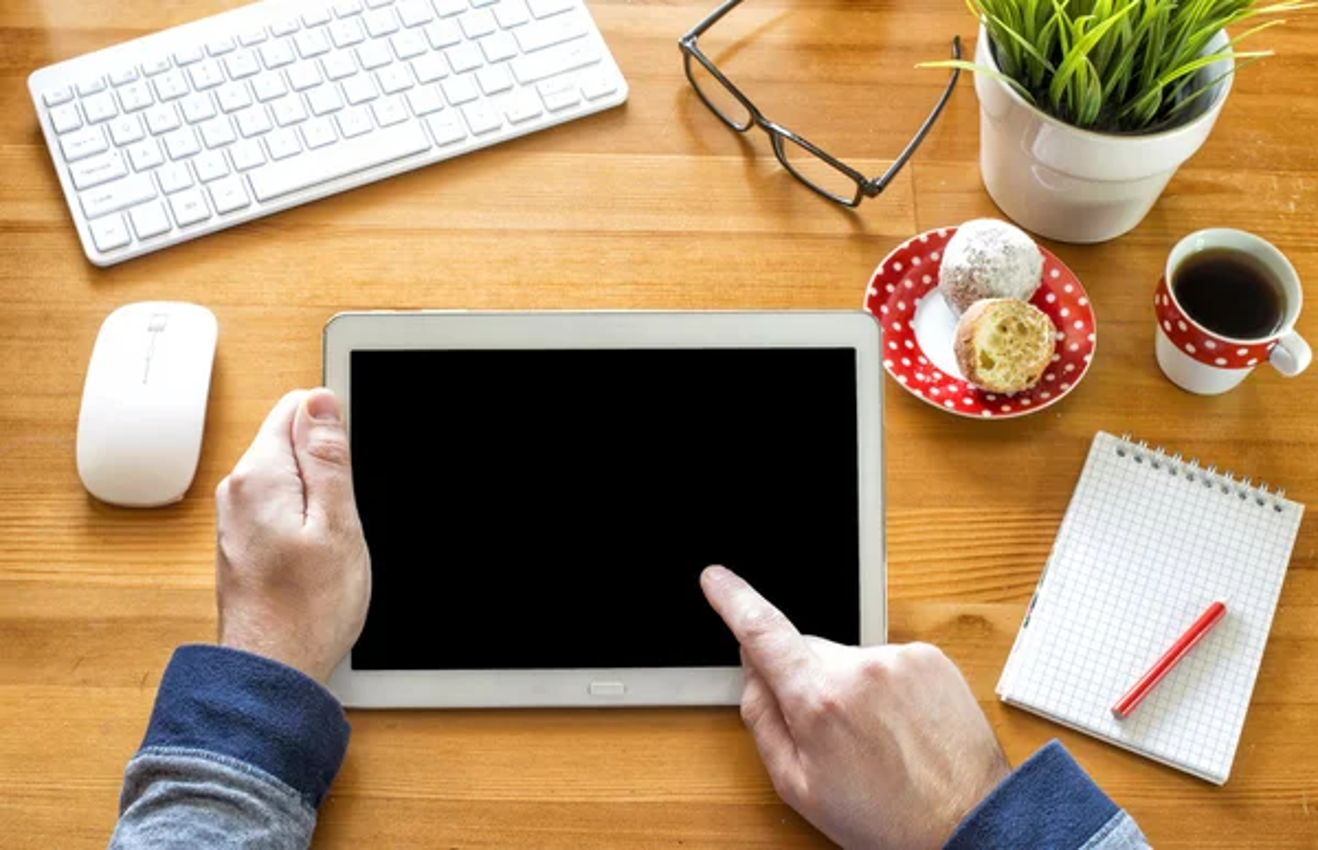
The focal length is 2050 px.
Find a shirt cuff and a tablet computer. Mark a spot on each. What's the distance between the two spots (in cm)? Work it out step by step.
Shirt cuff: pixel (251, 717), depth ~ 91.9 cm
Tablet computer: pixel (602, 497), depth ~ 96.6 cm
Difference in the image plane ~ 18.3 cm
Depth difference = 96.6 - 91.9 = 4.7 cm
Total distance = sqrt(difference in the image plane**2 + depth difference**2) = sqrt(18.3**2 + 4.7**2) = 18.9 cm
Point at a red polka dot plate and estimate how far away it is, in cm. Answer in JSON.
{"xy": [936, 330], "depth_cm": 103.4}
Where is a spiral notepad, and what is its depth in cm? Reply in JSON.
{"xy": [1152, 600], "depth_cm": 98.6}
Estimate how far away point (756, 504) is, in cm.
96.8
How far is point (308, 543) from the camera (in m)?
0.953
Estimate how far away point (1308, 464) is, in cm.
101.8
